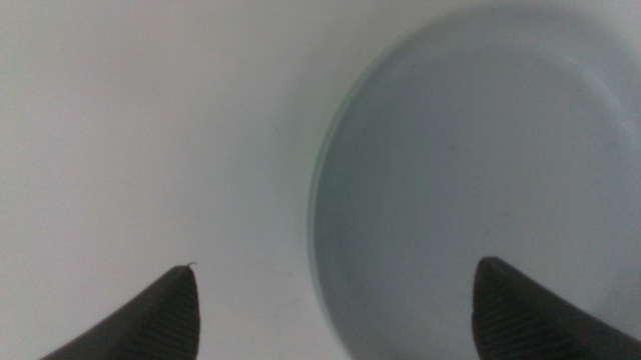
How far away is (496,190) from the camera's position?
0.213 meters

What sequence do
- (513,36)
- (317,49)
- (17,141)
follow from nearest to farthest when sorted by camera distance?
1. (17,141)
2. (317,49)
3. (513,36)

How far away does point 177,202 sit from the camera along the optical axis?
7.00 inches

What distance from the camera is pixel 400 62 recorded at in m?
0.197

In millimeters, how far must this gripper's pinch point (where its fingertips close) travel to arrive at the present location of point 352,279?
80

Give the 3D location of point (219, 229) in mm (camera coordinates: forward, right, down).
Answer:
(183, -40, 20)

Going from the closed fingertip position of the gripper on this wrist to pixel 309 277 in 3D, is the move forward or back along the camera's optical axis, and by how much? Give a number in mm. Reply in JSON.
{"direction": "forward", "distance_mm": 76}

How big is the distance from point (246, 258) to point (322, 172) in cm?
4.7

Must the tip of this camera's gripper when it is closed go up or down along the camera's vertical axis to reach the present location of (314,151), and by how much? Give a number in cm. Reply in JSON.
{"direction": "up", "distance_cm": 4.3}

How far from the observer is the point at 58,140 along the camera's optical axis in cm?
16.5

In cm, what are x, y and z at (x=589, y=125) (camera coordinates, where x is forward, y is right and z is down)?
(22.3, 13.2, -2.7)

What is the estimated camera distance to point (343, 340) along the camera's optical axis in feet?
0.654

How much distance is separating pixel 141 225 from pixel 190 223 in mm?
18

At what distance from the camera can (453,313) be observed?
21.3 cm

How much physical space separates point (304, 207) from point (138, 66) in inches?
3.33

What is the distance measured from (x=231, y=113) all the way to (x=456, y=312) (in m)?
0.137

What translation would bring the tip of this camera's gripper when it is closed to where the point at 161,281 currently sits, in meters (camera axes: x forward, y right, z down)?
(-0.013, -0.041, -0.007)

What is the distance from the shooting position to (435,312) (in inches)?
8.28

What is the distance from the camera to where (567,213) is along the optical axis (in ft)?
0.741

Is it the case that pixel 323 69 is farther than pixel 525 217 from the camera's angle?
No

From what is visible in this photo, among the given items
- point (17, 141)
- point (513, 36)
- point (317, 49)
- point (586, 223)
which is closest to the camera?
point (17, 141)

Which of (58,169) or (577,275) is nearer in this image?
(58,169)

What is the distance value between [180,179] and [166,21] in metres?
0.060

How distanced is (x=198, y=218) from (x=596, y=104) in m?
0.196

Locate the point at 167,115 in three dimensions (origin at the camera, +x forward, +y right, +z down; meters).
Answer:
(0.174, -0.058, -0.025)

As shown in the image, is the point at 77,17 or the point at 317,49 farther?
the point at 317,49

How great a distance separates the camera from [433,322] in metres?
0.210
